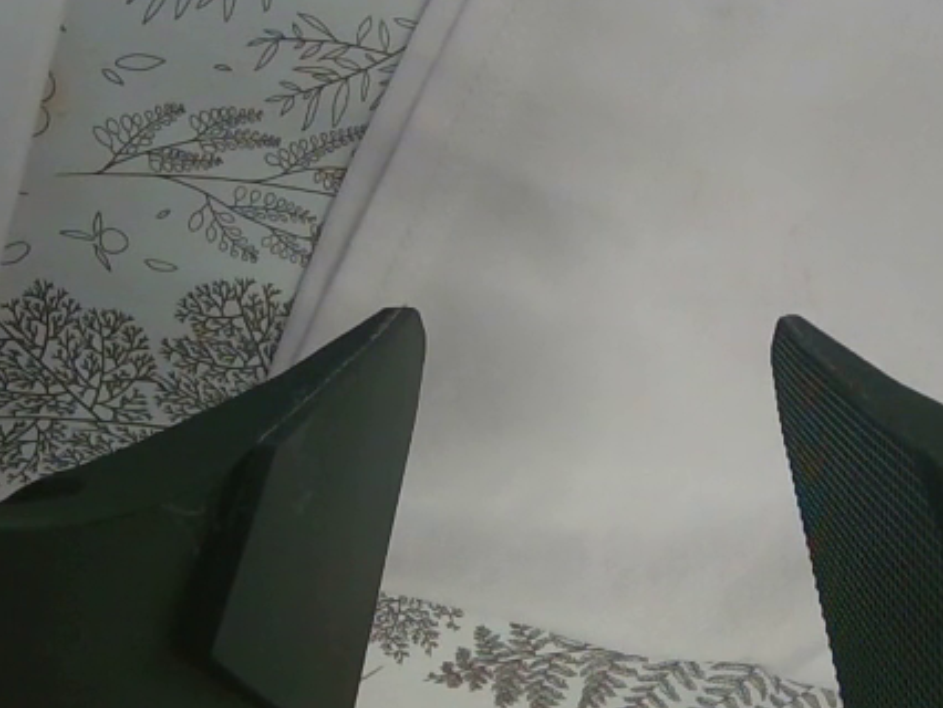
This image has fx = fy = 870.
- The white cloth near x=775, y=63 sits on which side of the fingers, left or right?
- right
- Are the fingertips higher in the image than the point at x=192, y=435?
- yes
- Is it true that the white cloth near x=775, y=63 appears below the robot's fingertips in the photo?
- no
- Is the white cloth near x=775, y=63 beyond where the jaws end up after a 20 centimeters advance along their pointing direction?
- no
